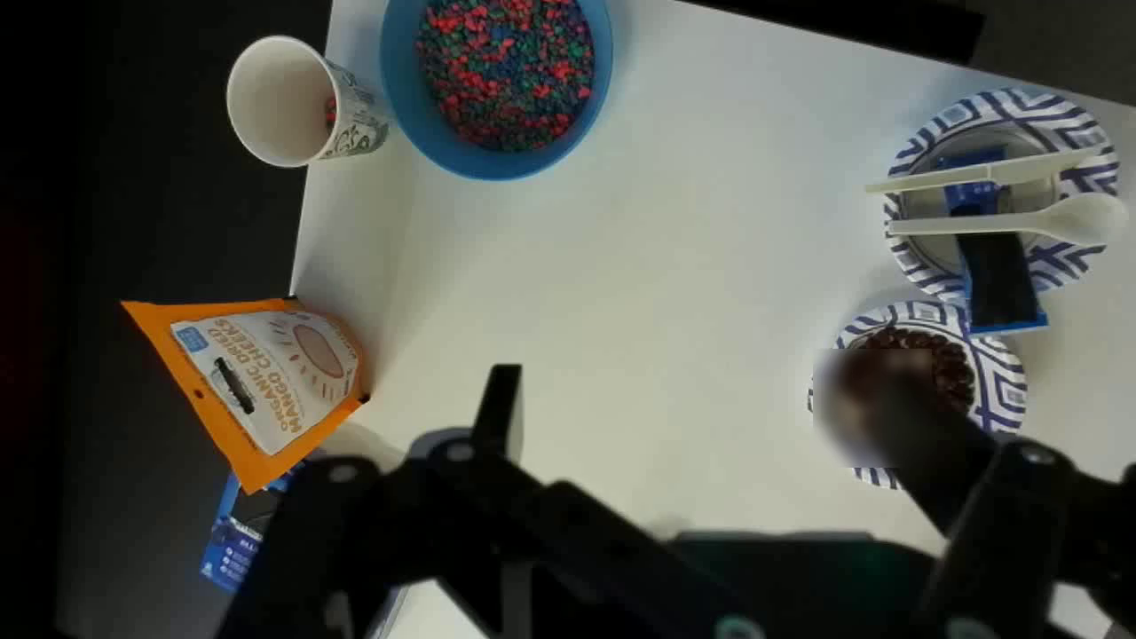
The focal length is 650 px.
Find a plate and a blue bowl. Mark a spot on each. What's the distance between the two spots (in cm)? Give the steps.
Plate: pixel (1057, 114), depth ≈ 43.1 cm
Blue bowl: pixel (497, 166), depth ≈ 50.2 cm
Offset in the image plane ≈ 37.9 cm
Depth offset = 50.2 − 43.1 = 7.1 cm
Total distance = √(offset in the image plane² + depth offset²) = √(37.9² + 7.1²) = 38.6 cm
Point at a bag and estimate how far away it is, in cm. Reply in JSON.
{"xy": [267, 386], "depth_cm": 49.2}
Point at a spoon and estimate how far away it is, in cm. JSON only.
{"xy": [1026, 223], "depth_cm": 44.0}
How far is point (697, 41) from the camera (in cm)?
50.0
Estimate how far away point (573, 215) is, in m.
0.550
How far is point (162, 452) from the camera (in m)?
0.818
